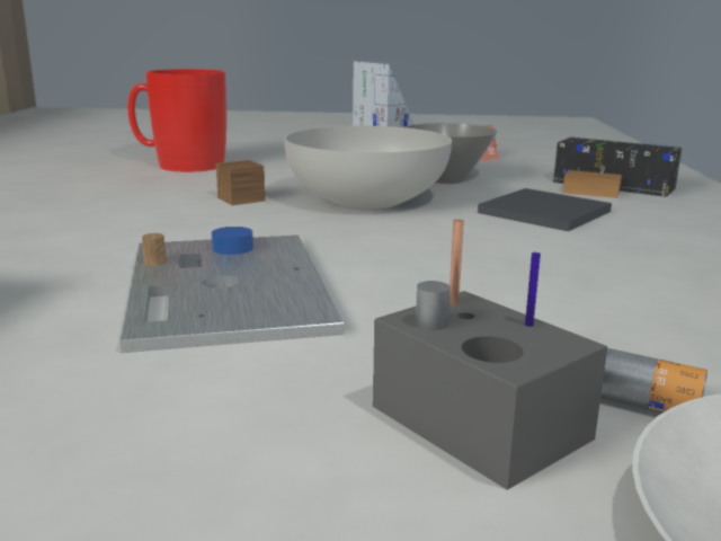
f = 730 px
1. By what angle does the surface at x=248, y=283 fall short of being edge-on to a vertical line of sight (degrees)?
90
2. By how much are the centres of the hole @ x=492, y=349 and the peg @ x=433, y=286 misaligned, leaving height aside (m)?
0.037
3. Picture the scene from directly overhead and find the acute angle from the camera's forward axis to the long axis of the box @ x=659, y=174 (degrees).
58
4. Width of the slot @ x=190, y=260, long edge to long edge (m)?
0.016
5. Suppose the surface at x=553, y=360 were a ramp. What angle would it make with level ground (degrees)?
0
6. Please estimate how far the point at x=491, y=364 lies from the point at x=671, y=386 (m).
0.110
